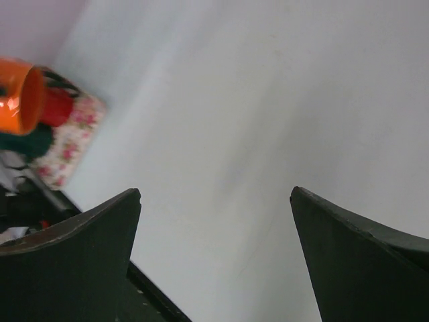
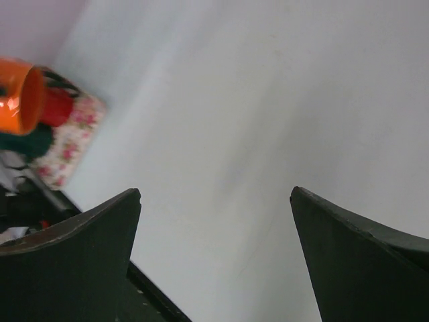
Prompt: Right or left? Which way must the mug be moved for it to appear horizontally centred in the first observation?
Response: right

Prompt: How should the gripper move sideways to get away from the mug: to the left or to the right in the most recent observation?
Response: right

